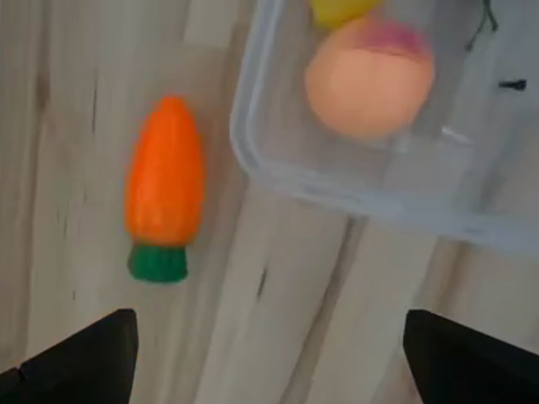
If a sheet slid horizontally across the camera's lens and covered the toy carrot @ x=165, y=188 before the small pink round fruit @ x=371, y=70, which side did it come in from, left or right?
left
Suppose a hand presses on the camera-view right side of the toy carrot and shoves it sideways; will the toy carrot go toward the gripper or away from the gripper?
away from the gripper
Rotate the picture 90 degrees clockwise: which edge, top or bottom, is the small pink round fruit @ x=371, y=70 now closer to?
bottom
